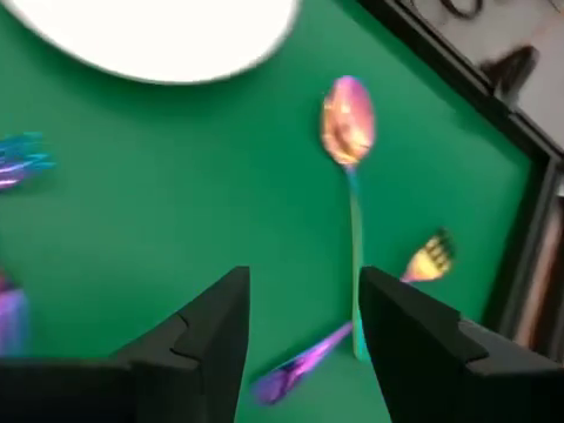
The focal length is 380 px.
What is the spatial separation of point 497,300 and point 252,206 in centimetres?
21.6

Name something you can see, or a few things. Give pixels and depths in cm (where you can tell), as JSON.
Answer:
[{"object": "small gold-tipped fork", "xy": [409, 273]}, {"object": "spoon", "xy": [347, 131], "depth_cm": 27.9}]

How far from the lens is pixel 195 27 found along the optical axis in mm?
254

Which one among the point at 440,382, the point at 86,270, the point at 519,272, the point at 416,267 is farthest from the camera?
the point at 519,272

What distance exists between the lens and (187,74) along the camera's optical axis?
22.5 centimetres

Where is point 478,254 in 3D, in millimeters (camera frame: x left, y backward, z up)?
(-164, -321, -36)

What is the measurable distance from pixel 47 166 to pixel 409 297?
0.208 metres

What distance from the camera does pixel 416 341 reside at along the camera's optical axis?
73 mm

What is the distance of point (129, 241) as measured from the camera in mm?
218

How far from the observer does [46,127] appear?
0.213 m

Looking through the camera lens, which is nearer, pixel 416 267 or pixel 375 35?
pixel 416 267

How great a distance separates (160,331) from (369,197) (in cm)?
24.4

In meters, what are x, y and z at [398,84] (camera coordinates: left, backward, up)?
(-0.100, -0.330, 0.109)

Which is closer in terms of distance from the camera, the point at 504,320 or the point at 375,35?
the point at 504,320

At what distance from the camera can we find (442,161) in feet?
1.080

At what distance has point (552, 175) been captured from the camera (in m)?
0.359

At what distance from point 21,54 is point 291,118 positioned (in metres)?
0.173

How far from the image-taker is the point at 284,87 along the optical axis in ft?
0.928
